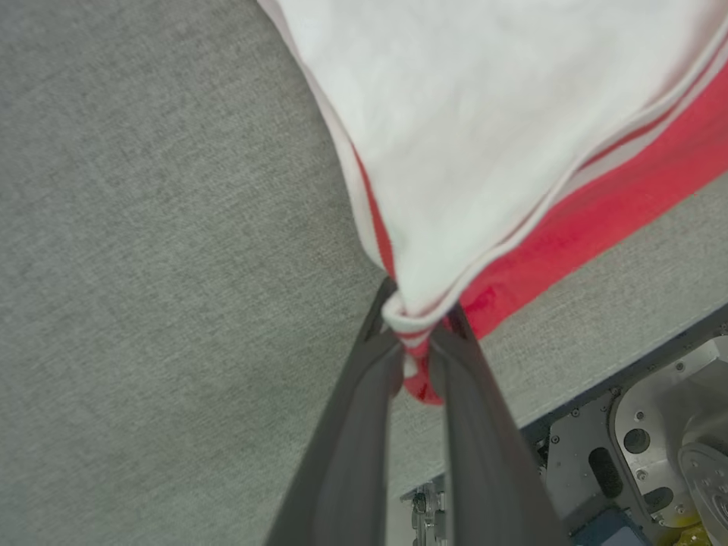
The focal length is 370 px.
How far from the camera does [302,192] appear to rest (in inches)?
4.68

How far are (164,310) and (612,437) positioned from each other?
0.413m

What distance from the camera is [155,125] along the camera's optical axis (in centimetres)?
11.5

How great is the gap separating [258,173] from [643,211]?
0.428 ft

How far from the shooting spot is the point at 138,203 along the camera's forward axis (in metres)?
0.120

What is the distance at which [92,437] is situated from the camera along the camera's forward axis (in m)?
0.137

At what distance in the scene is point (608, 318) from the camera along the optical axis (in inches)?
5.21

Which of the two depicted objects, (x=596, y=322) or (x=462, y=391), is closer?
(x=462, y=391)

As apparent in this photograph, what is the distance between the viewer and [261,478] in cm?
14.3

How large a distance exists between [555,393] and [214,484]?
134 millimetres

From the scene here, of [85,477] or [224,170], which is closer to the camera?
[224,170]

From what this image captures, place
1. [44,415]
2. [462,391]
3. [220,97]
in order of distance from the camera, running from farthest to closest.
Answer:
[44,415], [220,97], [462,391]

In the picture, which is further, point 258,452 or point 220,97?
point 258,452

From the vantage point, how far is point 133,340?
0.424 ft

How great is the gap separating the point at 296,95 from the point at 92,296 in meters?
0.092

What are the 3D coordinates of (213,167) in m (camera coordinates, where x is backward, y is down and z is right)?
(-0.117, -0.033, -0.046)

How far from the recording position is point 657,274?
0.419ft

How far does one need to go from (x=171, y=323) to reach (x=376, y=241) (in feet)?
0.242

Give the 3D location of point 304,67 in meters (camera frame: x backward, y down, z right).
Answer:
(-0.110, -0.062, -0.018)

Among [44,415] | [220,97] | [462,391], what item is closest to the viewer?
[462,391]

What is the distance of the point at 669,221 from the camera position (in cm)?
12.3

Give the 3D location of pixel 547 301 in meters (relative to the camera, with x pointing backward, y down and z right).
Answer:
(-0.131, 0.010, 0.068)
